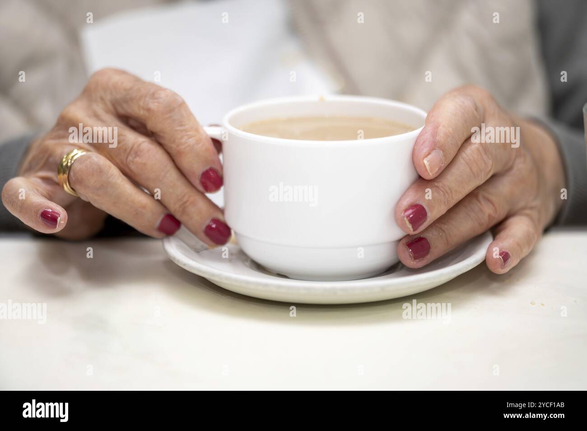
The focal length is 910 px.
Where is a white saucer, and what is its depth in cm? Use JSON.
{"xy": [318, 292], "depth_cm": 41.3}
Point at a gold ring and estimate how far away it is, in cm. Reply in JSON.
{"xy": [66, 169], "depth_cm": 47.2}
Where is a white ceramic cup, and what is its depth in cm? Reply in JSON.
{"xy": [317, 188], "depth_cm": 41.8}
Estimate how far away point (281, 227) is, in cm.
42.9
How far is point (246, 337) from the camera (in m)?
0.421
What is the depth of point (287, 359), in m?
0.403
